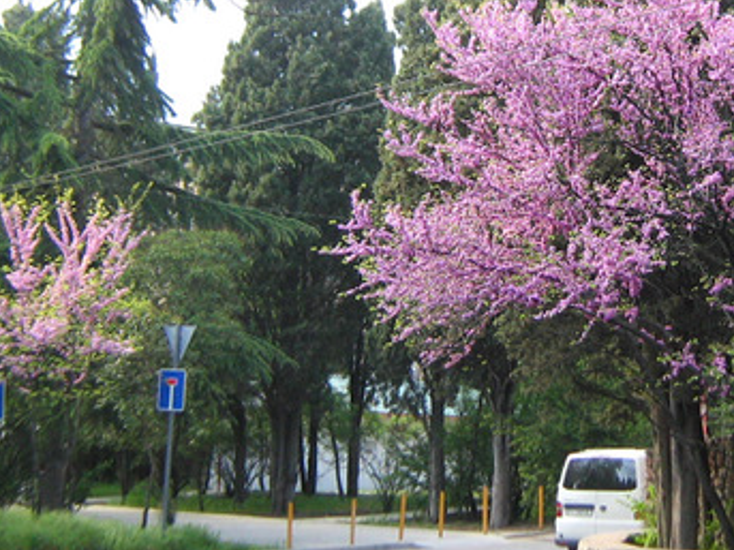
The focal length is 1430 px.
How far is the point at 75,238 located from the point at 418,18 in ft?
34.4

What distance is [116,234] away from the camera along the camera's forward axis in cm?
2779

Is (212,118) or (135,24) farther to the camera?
(212,118)

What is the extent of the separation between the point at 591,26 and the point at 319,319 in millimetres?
25285

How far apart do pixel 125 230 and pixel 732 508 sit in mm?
15384

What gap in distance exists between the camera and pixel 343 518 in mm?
38902

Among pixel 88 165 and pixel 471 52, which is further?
pixel 88 165

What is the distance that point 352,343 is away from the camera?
128 feet

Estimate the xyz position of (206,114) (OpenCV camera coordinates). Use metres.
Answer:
(-4.45, -4.53, 41.10)

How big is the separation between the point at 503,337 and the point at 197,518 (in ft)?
75.4

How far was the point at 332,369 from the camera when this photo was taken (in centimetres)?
3961

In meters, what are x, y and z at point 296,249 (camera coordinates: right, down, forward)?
(-1.82, -0.69, 38.36)

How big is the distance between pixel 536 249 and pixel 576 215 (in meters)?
0.70

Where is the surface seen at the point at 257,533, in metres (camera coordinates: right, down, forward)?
(-2.20, 5.32, 30.34)

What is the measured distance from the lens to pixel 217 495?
50892mm

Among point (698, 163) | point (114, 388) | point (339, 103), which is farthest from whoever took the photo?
point (339, 103)

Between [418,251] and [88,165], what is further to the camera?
[88,165]

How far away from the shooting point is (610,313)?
13.0 meters

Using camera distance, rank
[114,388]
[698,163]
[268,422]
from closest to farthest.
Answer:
[698,163] → [114,388] → [268,422]

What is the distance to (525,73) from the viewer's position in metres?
13.6

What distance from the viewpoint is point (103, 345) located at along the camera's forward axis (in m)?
25.4

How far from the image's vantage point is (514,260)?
45.5 ft

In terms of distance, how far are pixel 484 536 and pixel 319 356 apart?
8.78 metres
